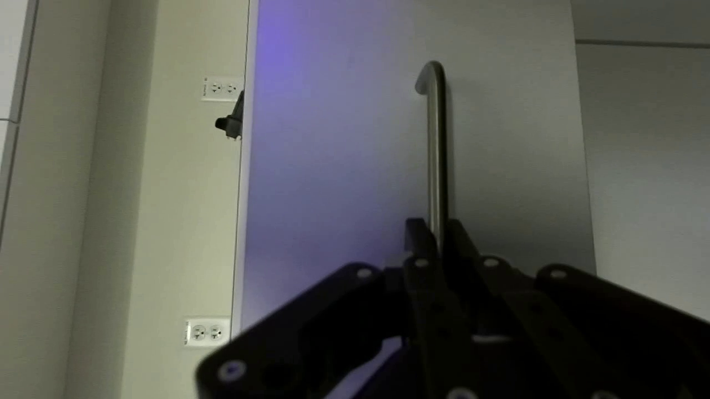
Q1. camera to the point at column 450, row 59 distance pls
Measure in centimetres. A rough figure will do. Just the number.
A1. 18

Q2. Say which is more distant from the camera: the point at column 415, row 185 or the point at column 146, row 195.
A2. point at column 146, row 195

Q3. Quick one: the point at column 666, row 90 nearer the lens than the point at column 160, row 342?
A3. yes

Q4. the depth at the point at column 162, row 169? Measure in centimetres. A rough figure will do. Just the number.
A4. 101

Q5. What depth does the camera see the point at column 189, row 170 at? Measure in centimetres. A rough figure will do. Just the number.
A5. 101

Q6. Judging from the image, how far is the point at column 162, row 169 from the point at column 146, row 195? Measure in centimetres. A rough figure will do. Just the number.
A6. 7

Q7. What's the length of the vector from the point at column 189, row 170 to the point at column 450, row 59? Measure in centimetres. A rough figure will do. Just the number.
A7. 95

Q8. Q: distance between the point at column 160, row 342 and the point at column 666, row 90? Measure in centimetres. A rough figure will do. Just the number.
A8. 105

